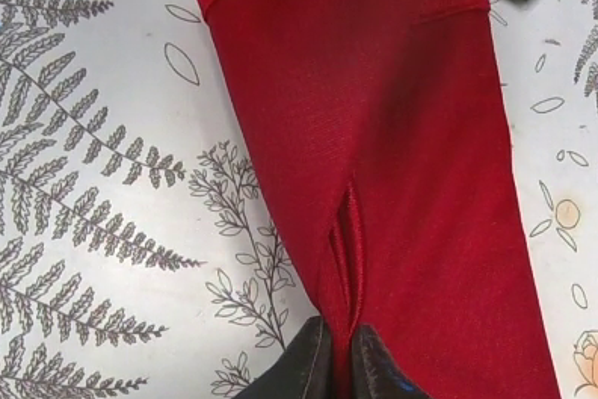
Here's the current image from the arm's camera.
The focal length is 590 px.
Query: Does the TCP fall short of the red cloth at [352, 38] after 10 centimetres along its heading? (Y/N)
Result: N.
Query: gripper axis vs the red cloth: inside 2.2 centimetres? (Y/N)
Result: N.
